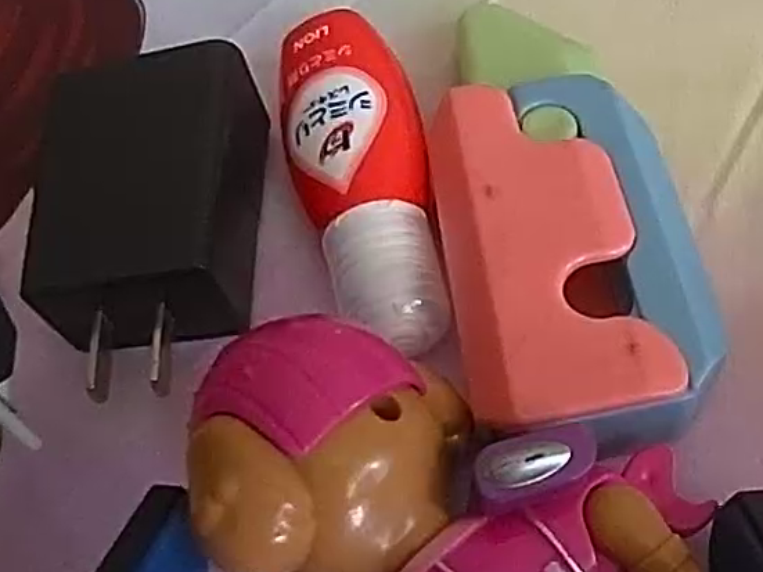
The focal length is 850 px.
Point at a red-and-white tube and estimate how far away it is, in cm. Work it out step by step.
Location: (353, 140)
Edge pixels: (299, 197), (427, 172)
Size in the image = sqrt((427 - 299)^2 + (197 - 172)^2) = 130 px
Actual size: about 2.4 cm
Depth = focal length * actual size / size in the image = 850 * 2.4 / 130 = 15.7 cm
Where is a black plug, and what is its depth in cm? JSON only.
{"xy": [154, 147], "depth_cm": 14.7}
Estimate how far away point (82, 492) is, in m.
0.14
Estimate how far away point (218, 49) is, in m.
0.16
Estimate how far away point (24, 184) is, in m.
0.18
